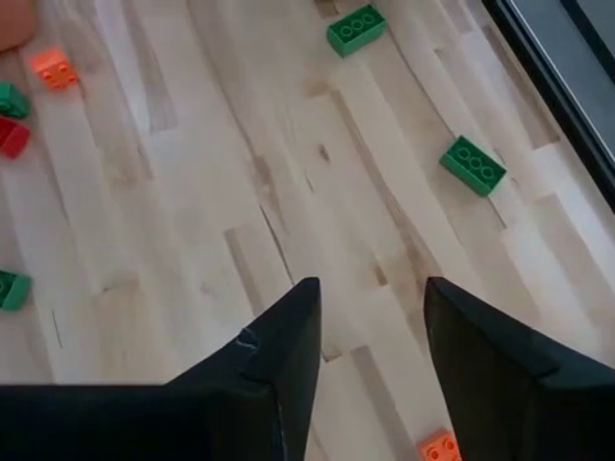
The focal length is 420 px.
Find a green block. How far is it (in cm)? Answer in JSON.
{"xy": [465, 160], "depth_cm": 44.5}
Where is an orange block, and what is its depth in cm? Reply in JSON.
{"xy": [50, 64], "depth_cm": 41.1}
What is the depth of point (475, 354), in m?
0.077
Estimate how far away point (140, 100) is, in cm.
44.4
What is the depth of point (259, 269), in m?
0.406
